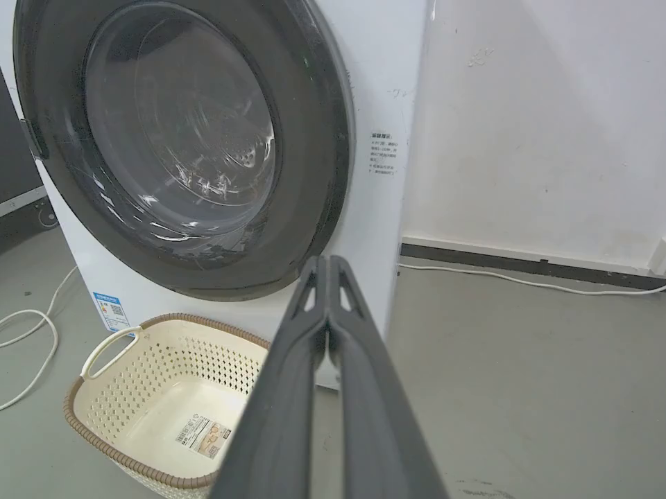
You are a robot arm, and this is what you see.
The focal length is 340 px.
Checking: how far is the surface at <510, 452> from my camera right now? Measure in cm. I'd say 57.3 centimetres.
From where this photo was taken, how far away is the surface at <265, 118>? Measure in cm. The depth is 42.4 centimetres.
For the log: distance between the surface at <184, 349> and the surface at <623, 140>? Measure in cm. The distance is about 106.1 centimetres.
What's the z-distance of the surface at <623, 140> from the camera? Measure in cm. 78.0 centimetres.
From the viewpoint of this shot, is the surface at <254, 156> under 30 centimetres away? No.
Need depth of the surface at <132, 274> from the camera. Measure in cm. About 61.4 centimetres from the camera.
